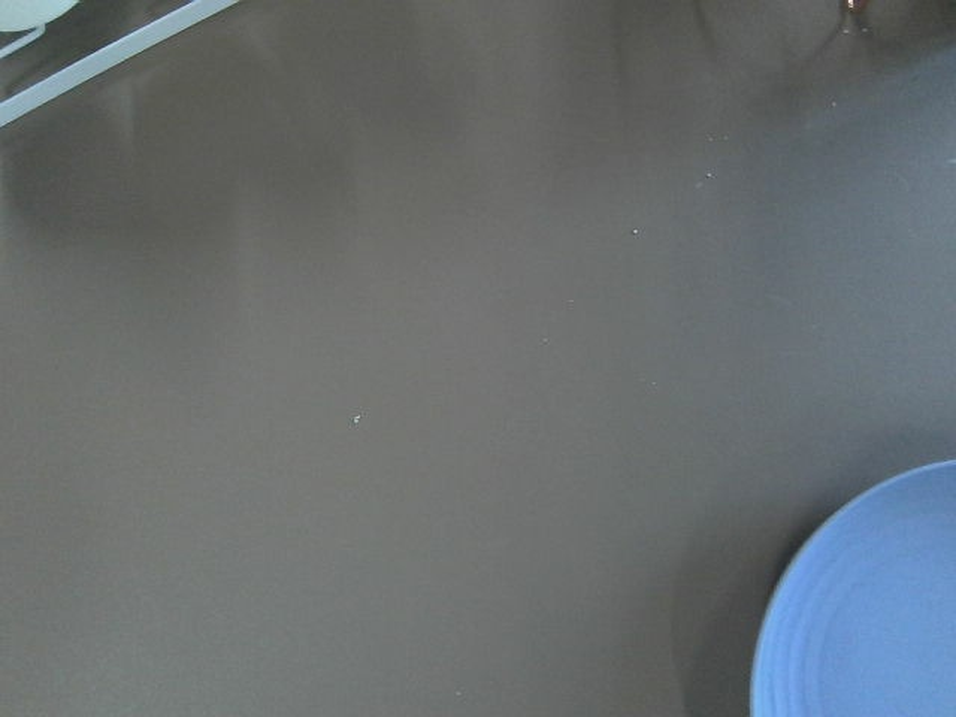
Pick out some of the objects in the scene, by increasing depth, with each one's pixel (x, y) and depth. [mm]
- blue plate: [861, 622], 347 mm
- white rack: [157, 30], 360 mm

